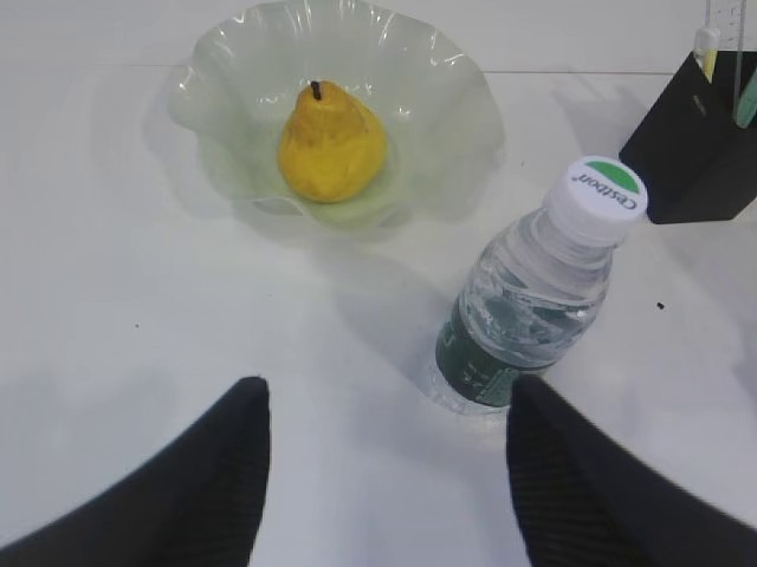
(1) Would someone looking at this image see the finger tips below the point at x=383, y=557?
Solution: no
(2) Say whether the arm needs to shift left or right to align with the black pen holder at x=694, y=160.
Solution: right
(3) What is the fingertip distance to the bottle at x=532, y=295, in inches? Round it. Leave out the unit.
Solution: 5
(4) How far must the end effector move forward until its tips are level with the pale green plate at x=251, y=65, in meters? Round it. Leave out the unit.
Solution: 0.35
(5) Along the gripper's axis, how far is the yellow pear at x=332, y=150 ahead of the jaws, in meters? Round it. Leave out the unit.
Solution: 0.26
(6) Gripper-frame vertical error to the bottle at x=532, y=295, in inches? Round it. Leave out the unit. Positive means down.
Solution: 1
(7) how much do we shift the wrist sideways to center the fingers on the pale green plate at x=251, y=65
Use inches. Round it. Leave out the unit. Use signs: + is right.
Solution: -4
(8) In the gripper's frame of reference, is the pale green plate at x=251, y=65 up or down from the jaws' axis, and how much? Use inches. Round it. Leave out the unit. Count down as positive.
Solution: -2
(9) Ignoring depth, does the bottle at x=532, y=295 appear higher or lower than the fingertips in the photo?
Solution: higher
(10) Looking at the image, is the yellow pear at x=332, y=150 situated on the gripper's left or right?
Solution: left
